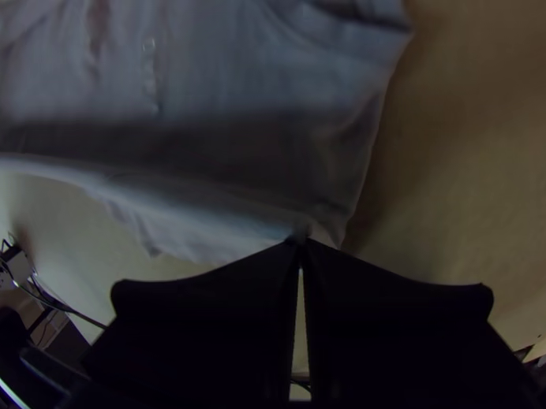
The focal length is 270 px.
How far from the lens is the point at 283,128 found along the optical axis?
152 mm

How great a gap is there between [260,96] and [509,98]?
6.67 inches

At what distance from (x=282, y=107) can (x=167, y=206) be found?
102mm

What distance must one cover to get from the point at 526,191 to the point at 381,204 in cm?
12.6

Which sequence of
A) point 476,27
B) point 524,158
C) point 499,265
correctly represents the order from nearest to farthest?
point 476,27, point 524,158, point 499,265

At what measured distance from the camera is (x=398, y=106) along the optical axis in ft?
0.468

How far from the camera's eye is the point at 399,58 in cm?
13.0

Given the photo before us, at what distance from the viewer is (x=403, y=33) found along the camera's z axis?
115 mm

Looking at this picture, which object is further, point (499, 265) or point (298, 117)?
point (499, 265)

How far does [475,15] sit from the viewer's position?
4.02 inches

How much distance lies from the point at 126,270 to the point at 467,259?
0.335 meters

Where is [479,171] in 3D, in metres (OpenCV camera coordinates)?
(0.141, -0.019, 0.146)

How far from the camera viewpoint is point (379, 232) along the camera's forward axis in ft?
0.597

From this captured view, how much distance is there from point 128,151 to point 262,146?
0.107 metres

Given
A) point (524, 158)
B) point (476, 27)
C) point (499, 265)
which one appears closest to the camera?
point (476, 27)

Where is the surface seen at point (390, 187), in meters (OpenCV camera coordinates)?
(0.076, -0.010, 0.166)

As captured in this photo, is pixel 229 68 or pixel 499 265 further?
pixel 499 265

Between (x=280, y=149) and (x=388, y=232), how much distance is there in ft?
0.319

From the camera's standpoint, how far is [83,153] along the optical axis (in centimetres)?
19.4

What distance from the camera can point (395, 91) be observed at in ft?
0.456

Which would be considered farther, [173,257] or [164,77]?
[173,257]

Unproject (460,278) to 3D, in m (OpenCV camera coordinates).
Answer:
(0.157, 0.069, 0.186)

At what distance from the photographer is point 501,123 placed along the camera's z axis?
0.127 metres
